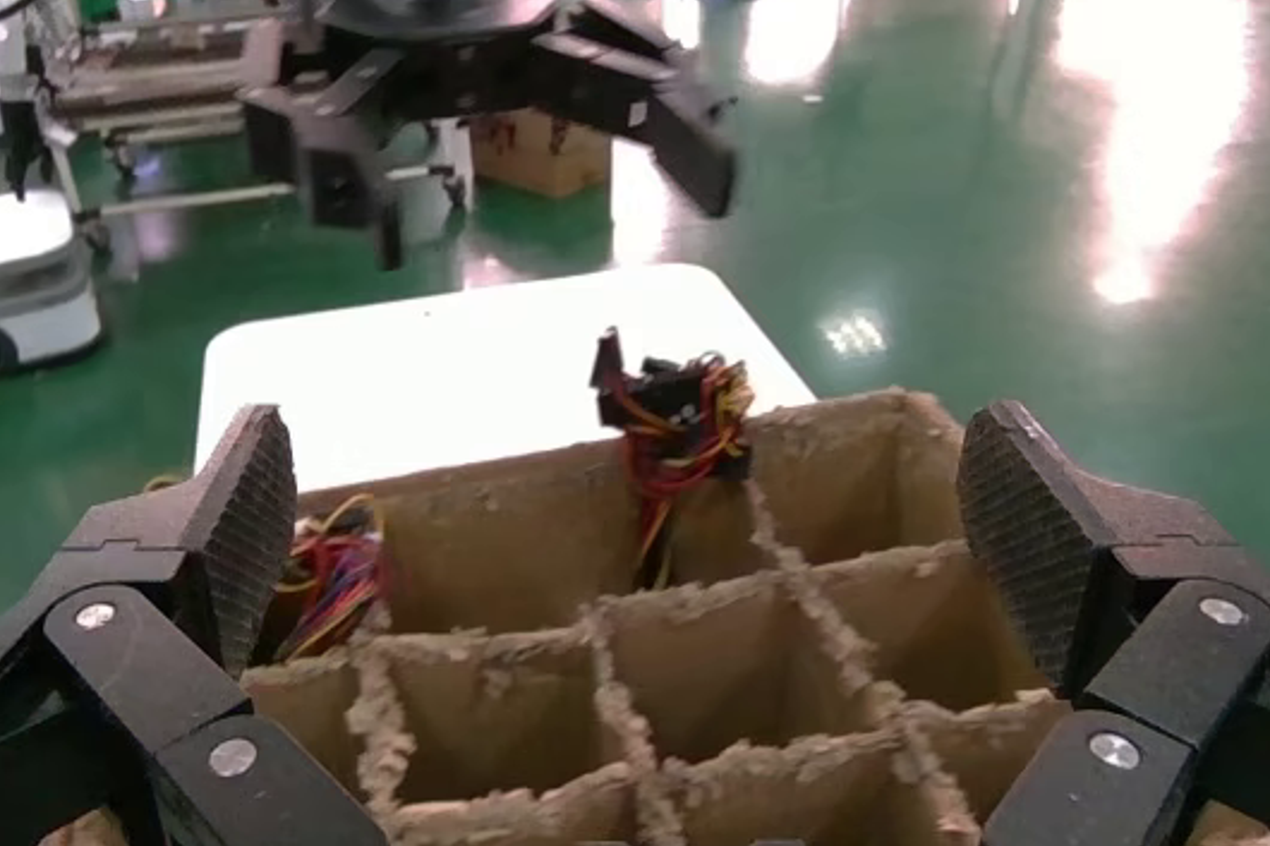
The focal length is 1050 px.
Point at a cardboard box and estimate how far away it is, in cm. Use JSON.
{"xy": [542, 156], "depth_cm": 328.2}
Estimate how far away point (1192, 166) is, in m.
3.230
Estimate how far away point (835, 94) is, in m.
3.950
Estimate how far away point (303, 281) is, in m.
2.851
